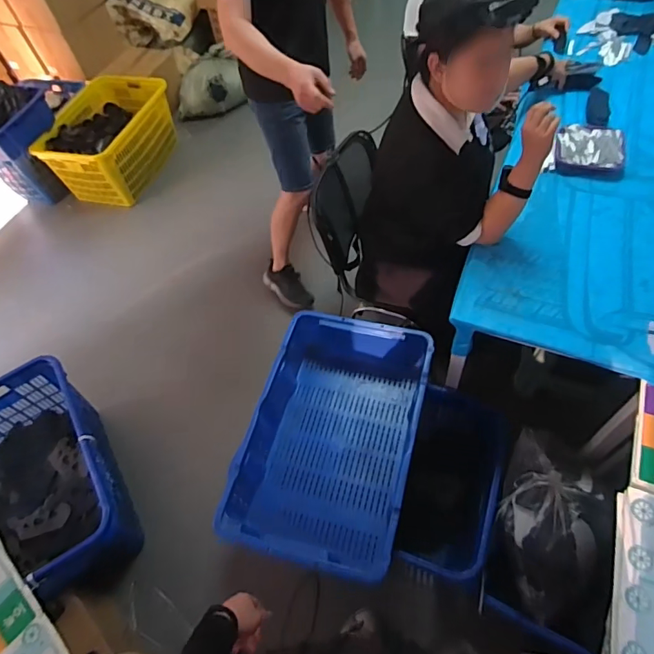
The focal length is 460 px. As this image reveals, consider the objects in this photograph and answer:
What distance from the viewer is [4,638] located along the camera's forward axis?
3.278 ft

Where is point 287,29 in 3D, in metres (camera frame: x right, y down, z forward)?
(-0.122, -0.927, 1.428)

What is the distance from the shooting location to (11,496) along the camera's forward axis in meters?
1.671

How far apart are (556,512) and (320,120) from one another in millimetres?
1671

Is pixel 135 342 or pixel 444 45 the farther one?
pixel 135 342

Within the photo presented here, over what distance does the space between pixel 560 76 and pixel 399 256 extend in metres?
0.842

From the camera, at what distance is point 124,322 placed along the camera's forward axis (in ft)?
7.212

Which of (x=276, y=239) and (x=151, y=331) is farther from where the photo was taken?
(x=151, y=331)

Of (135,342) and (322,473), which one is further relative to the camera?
(135,342)

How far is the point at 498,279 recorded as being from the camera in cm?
115.2

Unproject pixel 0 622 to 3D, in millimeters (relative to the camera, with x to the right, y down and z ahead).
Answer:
(-734, 665, 1031)

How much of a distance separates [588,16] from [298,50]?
4.364 feet

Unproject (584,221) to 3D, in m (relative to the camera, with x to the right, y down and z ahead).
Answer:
(0.712, -0.291, 1.265)

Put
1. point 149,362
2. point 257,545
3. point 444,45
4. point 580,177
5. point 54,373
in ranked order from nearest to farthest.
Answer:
point 444,45, point 257,545, point 580,177, point 54,373, point 149,362

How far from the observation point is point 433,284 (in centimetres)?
152.6

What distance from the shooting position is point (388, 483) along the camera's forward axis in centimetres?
132.7

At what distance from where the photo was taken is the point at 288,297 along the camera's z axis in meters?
2.169

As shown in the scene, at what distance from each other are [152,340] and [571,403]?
71.39 inches

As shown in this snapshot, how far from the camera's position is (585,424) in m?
1.592

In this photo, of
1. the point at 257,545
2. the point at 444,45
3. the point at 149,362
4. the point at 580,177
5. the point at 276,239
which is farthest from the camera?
the point at 149,362

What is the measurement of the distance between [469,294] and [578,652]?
0.985 meters

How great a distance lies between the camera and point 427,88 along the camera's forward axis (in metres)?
1.128

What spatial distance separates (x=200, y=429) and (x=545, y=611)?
4.992 ft
